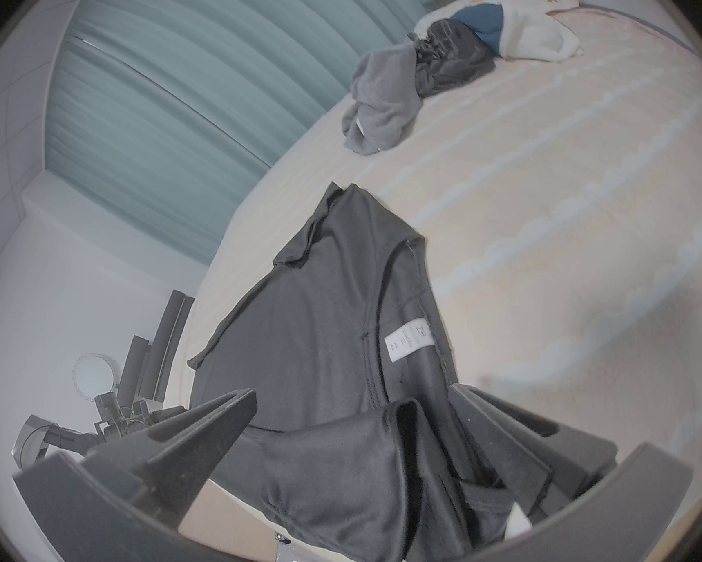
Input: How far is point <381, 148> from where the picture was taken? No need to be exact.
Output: The depth is 12 in.
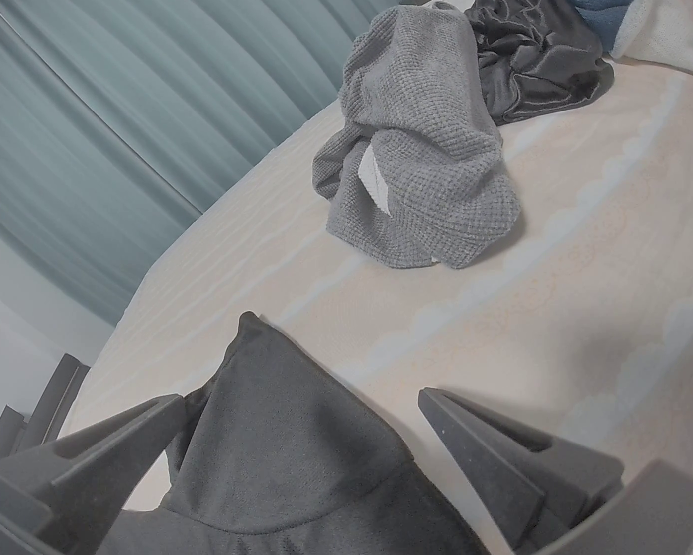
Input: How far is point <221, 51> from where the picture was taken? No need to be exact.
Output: The depth is 32 in.
